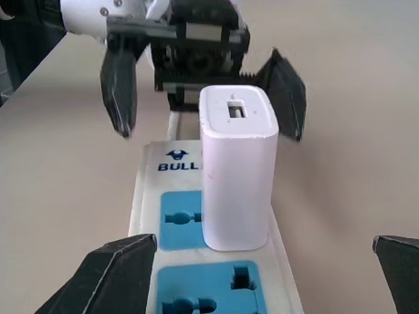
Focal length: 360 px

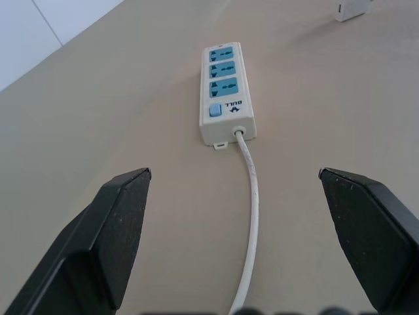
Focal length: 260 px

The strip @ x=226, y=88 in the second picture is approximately 0.054m in width.
